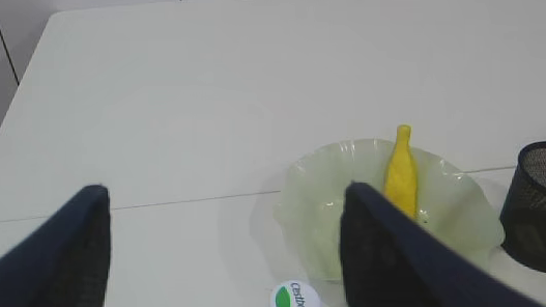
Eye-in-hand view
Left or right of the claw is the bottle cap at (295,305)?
I'd say right.
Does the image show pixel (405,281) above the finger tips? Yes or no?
No.
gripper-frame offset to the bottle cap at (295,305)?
Move the gripper 4.5 cm right, 15.8 cm down and 13.7 cm forward.
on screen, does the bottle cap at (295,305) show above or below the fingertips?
The bottle cap at (295,305) appears below the fingertips in the image.
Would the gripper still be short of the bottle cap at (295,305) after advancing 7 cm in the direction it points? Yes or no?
yes
